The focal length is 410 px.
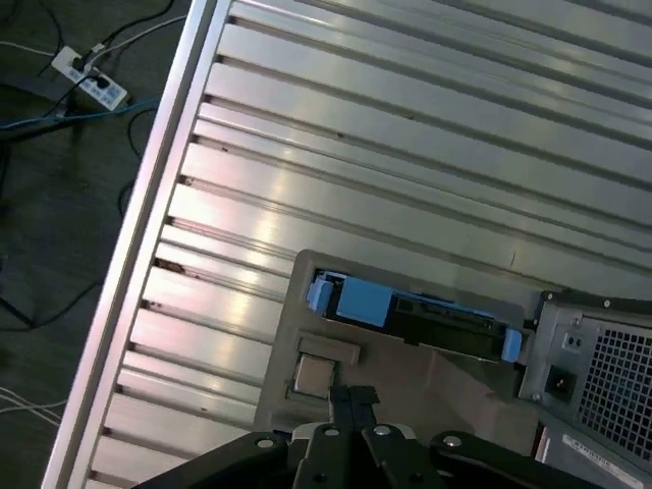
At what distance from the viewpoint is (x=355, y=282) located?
0.702 ft

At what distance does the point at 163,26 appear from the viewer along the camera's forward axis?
1227 mm

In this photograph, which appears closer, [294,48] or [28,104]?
[294,48]

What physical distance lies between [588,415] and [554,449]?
1.41 inches

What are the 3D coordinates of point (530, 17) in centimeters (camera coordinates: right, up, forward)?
(20.1, 22.6, 38.9)

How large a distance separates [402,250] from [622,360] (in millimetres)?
184

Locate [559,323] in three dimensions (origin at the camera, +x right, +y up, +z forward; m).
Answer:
(0.212, -0.067, 0.360)

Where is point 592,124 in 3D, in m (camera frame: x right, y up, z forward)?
(0.260, 0.121, 0.387)

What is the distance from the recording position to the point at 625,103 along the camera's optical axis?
1.275 feet

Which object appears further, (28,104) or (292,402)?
(28,104)

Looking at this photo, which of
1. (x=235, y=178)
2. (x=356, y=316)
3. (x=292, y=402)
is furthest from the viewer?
(x=235, y=178)

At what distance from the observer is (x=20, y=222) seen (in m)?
1.177

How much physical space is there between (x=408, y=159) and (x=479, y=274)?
127 mm

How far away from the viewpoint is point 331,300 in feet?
0.700

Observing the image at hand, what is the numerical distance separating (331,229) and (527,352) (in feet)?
0.703

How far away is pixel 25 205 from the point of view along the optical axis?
117.9 centimetres

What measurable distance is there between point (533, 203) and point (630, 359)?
6.27 inches

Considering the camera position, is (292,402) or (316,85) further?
(316,85)

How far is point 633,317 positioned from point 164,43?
4.467 ft

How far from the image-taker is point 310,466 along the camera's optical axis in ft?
0.315

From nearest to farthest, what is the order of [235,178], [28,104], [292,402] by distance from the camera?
[292,402] < [235,178] < [28,104]

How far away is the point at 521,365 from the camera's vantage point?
37.4 cm

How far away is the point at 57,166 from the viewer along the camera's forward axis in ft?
3.900
